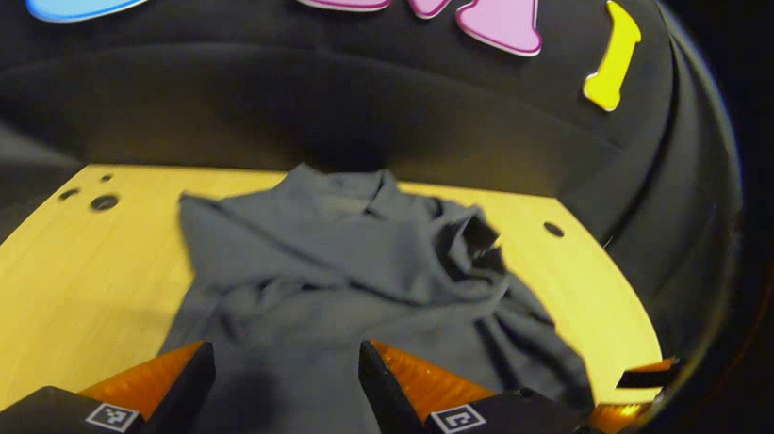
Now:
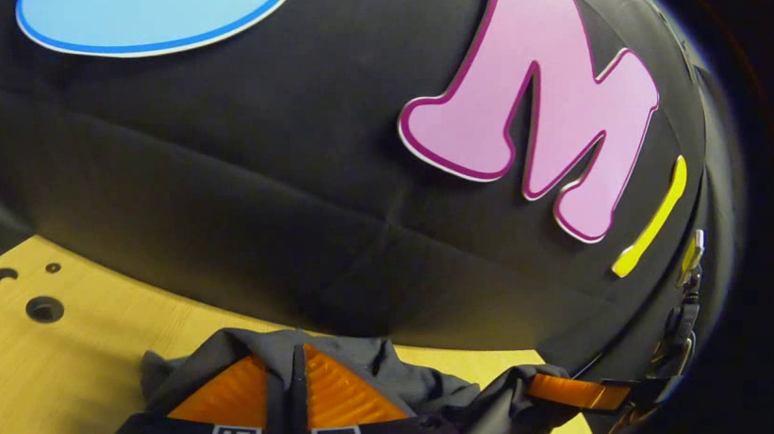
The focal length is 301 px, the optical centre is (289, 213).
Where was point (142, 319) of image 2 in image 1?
[182, 188]
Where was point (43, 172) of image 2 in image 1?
[84, 102]
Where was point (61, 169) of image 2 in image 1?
[98, 93]
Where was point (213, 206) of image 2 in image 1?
[205, 76]
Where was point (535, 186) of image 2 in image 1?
[426, 8]
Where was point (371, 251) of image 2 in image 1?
[321, 80]
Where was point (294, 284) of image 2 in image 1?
[280, 122]
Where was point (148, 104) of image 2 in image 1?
[146, 29]
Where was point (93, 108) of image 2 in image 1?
[112, 44]
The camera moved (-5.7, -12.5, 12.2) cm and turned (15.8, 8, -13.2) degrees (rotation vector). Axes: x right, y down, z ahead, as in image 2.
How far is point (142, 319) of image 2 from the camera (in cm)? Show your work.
Match in image 1: (182, 188)
Lens distortion: too large to triangulate
Depth by eye ~ 34.3 cm
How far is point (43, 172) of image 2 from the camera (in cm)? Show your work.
Match in image 1: (84, 102)
Lens distortion: too large to triangulate
Depth by eye ~ 26.3 cm
